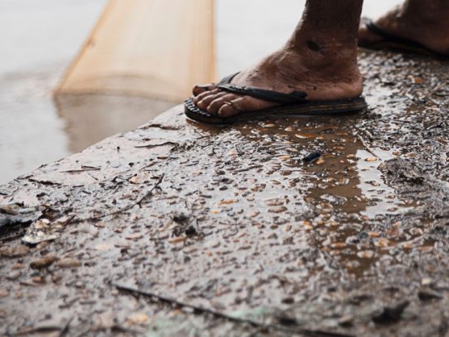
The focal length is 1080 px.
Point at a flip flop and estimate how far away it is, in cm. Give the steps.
Position in the image: (272, 97)
Opposite edges: (185, 107), (364, 101)
Size in the image = √((364 − 185)² + (107 − 101)²) = 179 px
Physical size ≈ 24.3 cm
Distance = focal length × physical size ÷ size in the image = 1080 × 24.3 ÷ 179 = 146.6 cm
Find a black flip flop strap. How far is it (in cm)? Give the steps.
Position in the image: (262, 93)
Opposite edges: (217, 84), (305, 100)
Size in the image = √((305 − 217)² + (100 − 84)²) = 89 px
Physical size ≈ 12.1 cm
Distance = focal length × physical size ÷ size in the image = 1080 × 12.1 ÷ 89 = 146.8 cm
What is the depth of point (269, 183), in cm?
125.3
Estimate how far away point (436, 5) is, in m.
1.723
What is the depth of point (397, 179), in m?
1.264
